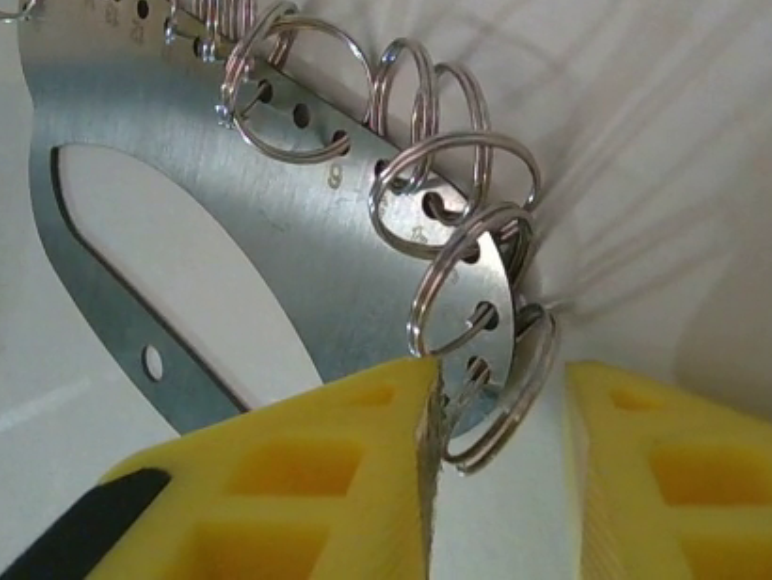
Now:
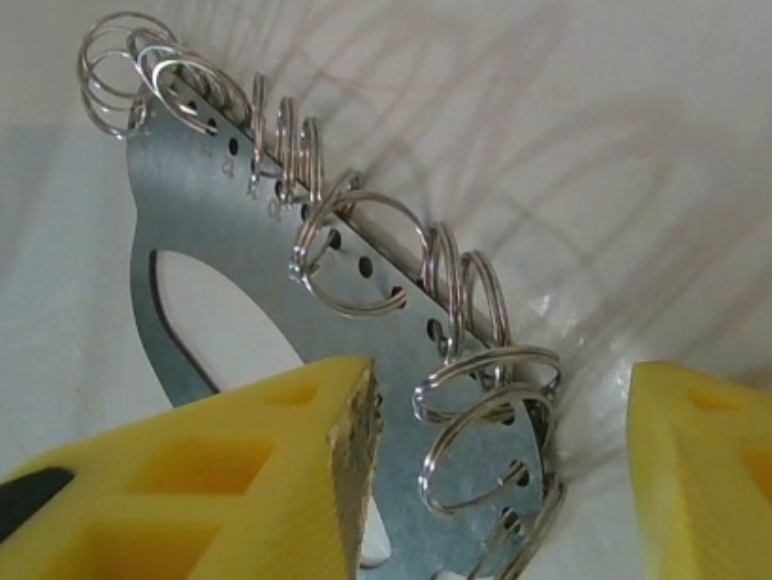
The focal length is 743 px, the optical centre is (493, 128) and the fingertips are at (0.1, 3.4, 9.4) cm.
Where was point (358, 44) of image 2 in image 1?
out of view
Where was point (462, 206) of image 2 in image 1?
[412, 31]
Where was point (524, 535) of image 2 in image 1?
[499, 385]
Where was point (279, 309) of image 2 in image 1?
[205, 186]
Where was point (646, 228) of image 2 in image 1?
[628, 19]
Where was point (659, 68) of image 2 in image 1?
out of view
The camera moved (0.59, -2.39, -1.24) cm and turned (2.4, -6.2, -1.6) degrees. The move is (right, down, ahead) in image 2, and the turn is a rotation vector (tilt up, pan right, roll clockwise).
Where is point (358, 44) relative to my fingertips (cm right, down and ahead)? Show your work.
Match in image 1: out of view, so can't triangulate
Depth by eye ≈ 14.6 cm
Right of the camera = (x − centre x) × depth ÷ focal length = (358 − 493) × 14.6 ÷ 743 = -2.7 cm
Down from the camera = (y − centre y) × depth ÷ focal length = (44 − 128) × 14.6 ÷ 743 = -1.7 cm
Offset = (right, down, depth) − fingertips = (-2.7, -1.7, 14.6) − (0.1, 3.4, 9.4) = (-2.8, -5.1, 5.2) cm
Would the fingertips close on that exact spot? no
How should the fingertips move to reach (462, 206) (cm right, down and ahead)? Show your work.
Match in image 1: (412, 31)
Lens distortion: small
Corrected for the turn = (412, 31) rotated by (-2.4, 6.2, 1.6) degrees = (495, 62)
Disparity in y = 62 − 206 = -144 px
Pixels from centre = 62 − 128 = -66 px
Depth = (focal length × move down − pixels from centre × move ahead) ÷ disparity = (743 × (-2.39) − (-66) × (-1.24)) ÷ (-144) = (-1775.77 − 81.84) ÷ (-144) = -1857.61 ÷ (-144) = 12.9 cm
Right of the camera = (x − centre x) × depth ÷ focal length = (462 − 493) × 12.9 ÷ 743 = -0.5 cm
Down from the camera = (y − centre y) × depth ÷ focal length = (206 − 128) × 12.9 ÷ 743 = 1.4 cm
Offset = (right, down, depth) − fingertips = (-0.5, 1.4, 12.9) − (0.1, 3.4, 9.4) = (-0.6, -2.0, 3.5) cm
Would the fingertips close on that exact spot? no
